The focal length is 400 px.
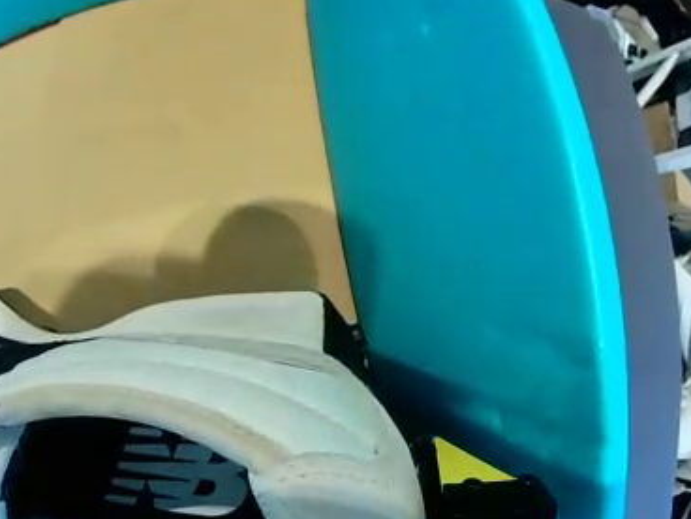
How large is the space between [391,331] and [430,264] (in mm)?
49

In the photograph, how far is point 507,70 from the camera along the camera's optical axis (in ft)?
0.233

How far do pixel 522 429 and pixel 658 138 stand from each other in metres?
1.095

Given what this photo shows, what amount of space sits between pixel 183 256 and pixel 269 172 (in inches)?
2.17

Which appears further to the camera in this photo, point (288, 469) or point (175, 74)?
point (175, 74)

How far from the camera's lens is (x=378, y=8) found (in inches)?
4.63

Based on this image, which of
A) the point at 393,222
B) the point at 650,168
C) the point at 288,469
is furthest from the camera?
the point at 650,168

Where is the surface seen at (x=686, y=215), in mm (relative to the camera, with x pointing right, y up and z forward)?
(907, 148, 773)

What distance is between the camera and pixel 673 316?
0.917 ft

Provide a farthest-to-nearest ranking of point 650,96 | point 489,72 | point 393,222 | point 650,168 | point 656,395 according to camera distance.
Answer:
point 650,96 → point 650,168 → point 656,395 → point 393,222 → point 489,72

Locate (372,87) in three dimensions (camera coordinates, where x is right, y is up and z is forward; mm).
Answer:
(8, 62, 133)

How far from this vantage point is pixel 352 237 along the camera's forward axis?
177 mm

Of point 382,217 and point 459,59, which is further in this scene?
point 382,217

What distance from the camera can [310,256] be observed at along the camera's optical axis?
0.183m

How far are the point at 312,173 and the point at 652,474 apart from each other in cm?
40.5

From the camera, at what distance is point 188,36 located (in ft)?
0.567

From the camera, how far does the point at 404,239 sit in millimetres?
131

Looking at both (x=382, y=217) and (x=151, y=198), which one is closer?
(x=382, y=217)

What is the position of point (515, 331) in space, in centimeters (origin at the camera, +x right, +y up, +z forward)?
(3.9, -1.6, 8.4)

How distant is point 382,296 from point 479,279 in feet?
0.218

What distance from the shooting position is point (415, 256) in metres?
0.125

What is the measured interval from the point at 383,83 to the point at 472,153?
52 millimetres

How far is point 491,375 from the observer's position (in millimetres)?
96
